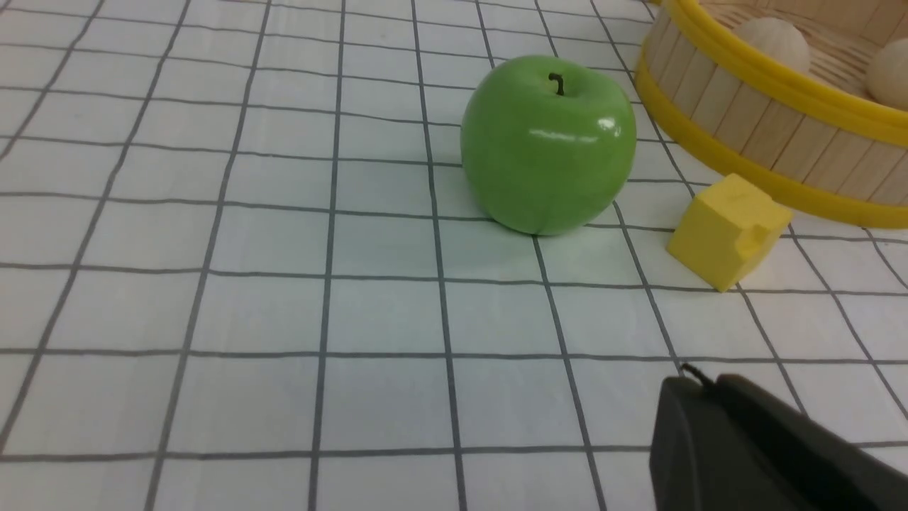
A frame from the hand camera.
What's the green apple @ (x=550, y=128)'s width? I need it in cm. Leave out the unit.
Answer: 7.6
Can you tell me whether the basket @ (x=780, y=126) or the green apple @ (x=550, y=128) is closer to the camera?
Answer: green apple
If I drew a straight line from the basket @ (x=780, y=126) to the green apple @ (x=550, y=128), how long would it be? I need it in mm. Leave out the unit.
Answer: 151
